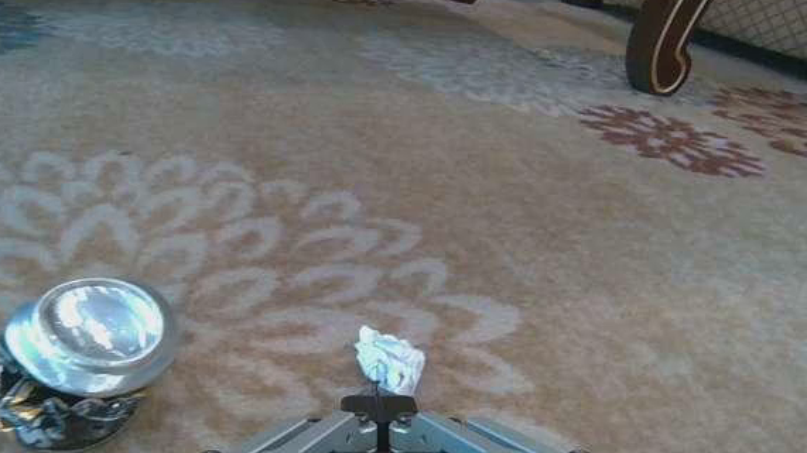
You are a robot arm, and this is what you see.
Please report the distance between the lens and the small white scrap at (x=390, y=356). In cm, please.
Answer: Maybe 27.2 cm.
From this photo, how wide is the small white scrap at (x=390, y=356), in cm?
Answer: Around 3.5 cm across.
